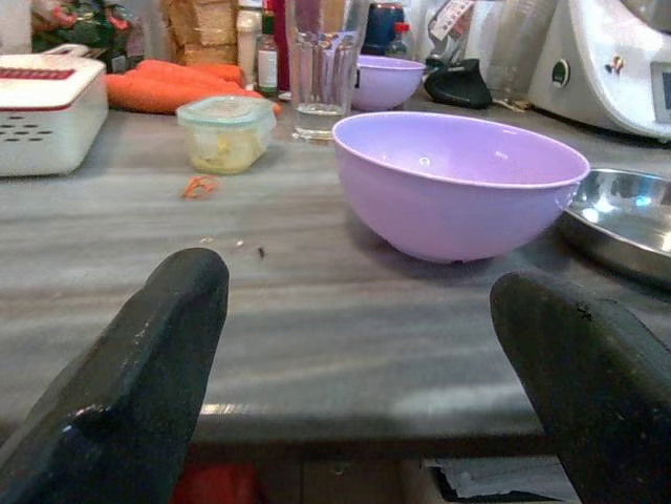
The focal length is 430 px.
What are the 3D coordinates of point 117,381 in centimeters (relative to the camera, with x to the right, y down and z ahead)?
(-3.0, 1.8, 5.8)

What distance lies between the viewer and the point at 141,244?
240 millimetres

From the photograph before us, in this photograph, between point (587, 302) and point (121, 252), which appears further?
point (121, 252)

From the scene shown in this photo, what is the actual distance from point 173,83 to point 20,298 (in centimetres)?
37.7

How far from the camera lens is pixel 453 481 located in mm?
637

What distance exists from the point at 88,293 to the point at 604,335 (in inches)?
8.07

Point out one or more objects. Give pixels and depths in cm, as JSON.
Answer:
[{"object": "lilac bowl", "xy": [456, 186], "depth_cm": 18.7}]

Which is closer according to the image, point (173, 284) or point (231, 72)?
point (173, 284)

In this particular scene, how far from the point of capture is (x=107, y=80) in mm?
481

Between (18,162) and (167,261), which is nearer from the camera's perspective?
(167,261)

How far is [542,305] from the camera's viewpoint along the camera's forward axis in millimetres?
85

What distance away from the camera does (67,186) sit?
29.9cm

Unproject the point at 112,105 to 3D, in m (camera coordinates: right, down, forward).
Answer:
(-0.262, -0.170, 0.494)

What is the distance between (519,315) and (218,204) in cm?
23.8

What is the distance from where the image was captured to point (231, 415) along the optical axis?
0.502ft

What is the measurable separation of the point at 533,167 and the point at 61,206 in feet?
0.991

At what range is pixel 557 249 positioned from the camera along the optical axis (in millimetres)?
269

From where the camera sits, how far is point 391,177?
20.2 centimetres
